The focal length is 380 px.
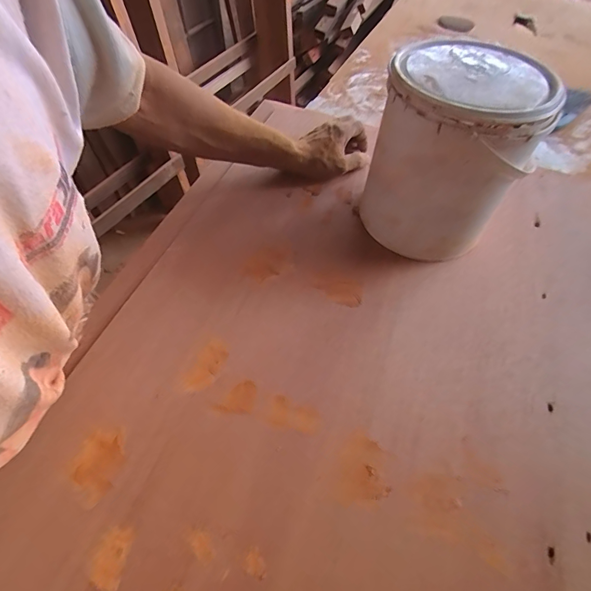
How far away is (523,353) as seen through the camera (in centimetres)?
43.3

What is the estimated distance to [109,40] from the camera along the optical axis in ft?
1.04

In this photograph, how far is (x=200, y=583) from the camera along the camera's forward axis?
0.30 metres

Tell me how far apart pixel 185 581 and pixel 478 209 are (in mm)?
470

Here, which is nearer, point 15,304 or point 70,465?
point 15,304

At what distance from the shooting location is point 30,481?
0.33 m

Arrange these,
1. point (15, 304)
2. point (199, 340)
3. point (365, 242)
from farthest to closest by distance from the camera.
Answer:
point (365, 242)
point (199, 340)
point (15, 304)

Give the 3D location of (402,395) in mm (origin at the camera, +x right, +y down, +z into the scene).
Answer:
(111, 104, 397)

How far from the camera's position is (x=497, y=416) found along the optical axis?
0.39 m

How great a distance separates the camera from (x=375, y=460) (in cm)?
36.3

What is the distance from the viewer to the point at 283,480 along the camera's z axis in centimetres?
34.6

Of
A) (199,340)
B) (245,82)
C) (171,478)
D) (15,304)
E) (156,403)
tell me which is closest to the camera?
(15,304)

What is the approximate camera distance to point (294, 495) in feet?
1.11

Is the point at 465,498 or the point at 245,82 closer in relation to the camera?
the point at 465,498

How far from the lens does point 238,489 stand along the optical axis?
341mm

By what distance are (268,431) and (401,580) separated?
6.33 inches

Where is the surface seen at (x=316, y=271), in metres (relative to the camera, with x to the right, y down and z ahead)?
(0.027, -0.031, 0.496)

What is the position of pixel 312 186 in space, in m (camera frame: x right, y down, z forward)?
(0.026, -0.164, 0.579)

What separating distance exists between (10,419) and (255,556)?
21.3 centimetres

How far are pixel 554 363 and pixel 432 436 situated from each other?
0.17 meters

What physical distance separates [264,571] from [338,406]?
0.15 m

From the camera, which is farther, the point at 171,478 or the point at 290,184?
the point at 290,184

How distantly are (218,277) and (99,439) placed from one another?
216mm
